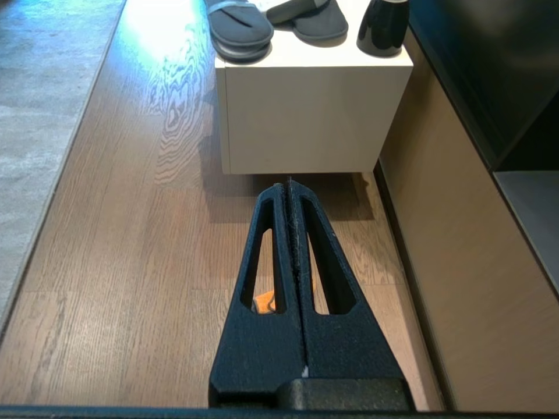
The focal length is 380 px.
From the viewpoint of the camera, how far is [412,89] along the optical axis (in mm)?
868

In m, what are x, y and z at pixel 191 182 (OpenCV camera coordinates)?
(-0.249, -0.077, 1.042)

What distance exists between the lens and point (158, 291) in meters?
0.839

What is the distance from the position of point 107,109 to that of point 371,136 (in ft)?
2.849

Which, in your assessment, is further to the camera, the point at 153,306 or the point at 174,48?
the point at 174,48

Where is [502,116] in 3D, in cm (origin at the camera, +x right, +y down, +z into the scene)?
(34.1, -14.4, 59.3)

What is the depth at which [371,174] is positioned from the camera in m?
1.120

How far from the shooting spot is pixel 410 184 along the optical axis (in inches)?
34.89

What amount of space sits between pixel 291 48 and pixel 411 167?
38.3 cm

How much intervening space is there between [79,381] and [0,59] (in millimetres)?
1288

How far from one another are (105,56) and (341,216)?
109.6 centimetres

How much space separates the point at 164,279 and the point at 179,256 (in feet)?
0.219

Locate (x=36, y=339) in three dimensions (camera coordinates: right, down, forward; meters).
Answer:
(-0.517, 0.277, 0.755)

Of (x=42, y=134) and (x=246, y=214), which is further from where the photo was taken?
(x=42, y=134)

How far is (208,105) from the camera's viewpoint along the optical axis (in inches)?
49.56

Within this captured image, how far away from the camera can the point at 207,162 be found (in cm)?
109.4

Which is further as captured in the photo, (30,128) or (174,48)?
(174,48)

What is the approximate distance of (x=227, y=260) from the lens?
2.949 ft

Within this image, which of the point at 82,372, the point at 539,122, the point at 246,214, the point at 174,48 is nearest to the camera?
the point at 539,122

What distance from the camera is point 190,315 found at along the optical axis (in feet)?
2.665

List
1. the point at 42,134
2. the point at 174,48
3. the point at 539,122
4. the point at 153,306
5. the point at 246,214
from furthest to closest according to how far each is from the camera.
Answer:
1. the point at 174,48
2. the point at 42,134
3. the point at 246,214
4. the point at 153,306
5. the point at 539,122

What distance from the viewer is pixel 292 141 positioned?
33.71 inches

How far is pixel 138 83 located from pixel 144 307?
0.854 metres
